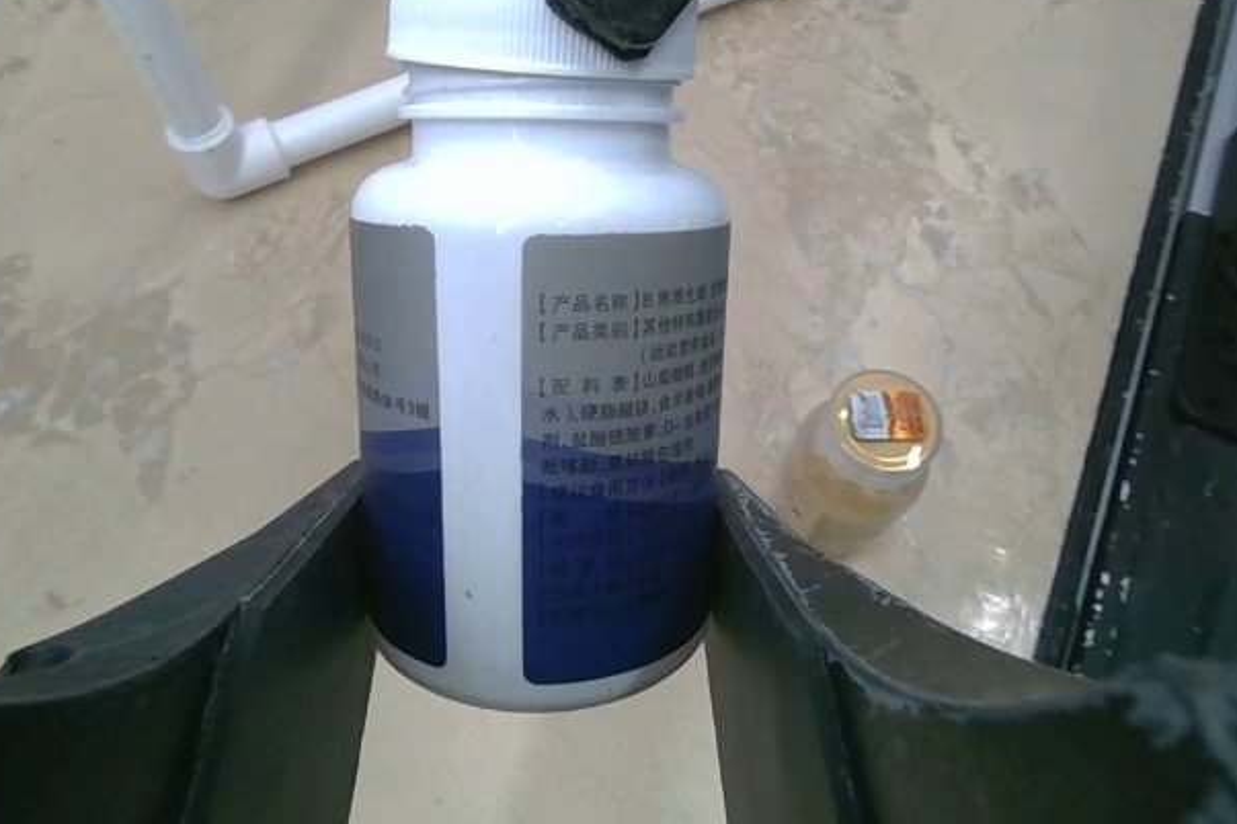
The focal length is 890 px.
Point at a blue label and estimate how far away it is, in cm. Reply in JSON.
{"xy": [540, 396], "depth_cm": 10.4}
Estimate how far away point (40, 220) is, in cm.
47.4
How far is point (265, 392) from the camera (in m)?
0.420
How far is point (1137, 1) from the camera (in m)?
0.554
